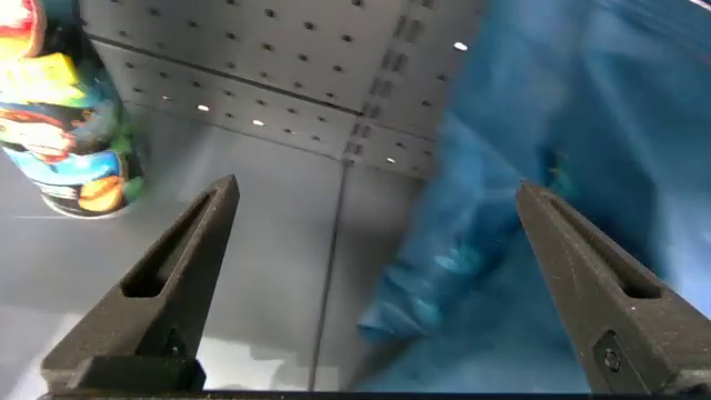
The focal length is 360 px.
Which sits further from the lens, point (x=622, y=376) or the perforated back panel @ (x=278, y=68)?
perforated back panel @ (x=278, y=68)
i need the depth for the blue bag @ (x=489, y=222)
(Unit: cm) No need to be exact. Digits only.
17
Which is the more distant of point (x=136, y=326) and point (x=280, y=42)?
point (x=280, y=42)
Distance between the blue bag @ (x=489, y=222) and the perforated back panel @ (x=278, y=68) please
(Unit: cm) No need to be exact. Digits only.
16
Tell me whether point (x=529, y=172) is closer to the camera than point (x=173, y=379).
No
Depth to point (x=277, y=350), please. (Unit: cm) No need to be exact. Digits only.
25
